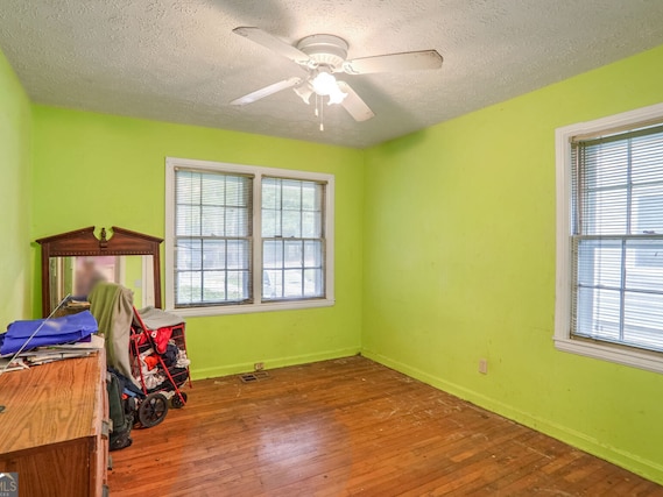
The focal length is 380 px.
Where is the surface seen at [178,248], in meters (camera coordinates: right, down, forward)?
(-1.53, 0.00, 3.73)

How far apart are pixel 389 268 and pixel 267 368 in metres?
1.76

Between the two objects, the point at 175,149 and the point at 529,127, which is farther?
the point at 175,149

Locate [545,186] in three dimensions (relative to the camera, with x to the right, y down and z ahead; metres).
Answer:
(1.57, -0.45, 2.85)

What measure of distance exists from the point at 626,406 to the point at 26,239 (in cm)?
438

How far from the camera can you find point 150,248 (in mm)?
3523

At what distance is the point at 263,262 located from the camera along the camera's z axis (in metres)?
4.18

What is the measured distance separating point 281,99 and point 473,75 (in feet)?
4.73

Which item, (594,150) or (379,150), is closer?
(594,150)

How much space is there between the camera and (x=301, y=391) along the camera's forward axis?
352 centimetres

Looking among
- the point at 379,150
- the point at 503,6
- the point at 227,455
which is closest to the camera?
the point at 503,6

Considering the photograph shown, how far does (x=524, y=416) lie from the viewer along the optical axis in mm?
2979

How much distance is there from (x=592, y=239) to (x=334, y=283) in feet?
8.71

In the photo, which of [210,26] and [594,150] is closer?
[210,26]

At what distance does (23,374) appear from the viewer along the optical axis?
1.55 m

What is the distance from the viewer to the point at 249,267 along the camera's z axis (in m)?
4.10

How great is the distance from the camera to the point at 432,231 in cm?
380

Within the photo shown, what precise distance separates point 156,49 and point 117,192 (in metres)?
1.65

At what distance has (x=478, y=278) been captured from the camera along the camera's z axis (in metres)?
3.36

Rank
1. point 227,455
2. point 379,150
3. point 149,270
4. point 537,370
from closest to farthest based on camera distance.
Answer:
1. point 227,455
2. point 537,370
3. point 149,270
4. point 379,150

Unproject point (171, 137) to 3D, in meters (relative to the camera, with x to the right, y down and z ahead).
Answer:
(-1.55, -1.07, 3.62)

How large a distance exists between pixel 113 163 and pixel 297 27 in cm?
232

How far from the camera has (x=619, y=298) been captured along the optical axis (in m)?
2.56
